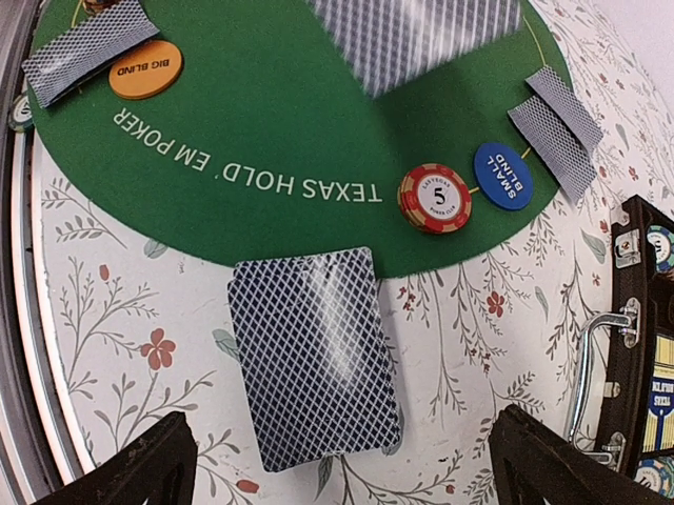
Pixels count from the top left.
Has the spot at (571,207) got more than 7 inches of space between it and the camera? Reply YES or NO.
YES

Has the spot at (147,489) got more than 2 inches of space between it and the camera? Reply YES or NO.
YES

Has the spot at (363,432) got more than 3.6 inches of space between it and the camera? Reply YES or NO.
YES

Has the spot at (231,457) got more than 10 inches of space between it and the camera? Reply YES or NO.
NO

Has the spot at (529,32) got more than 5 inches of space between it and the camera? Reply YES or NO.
YES

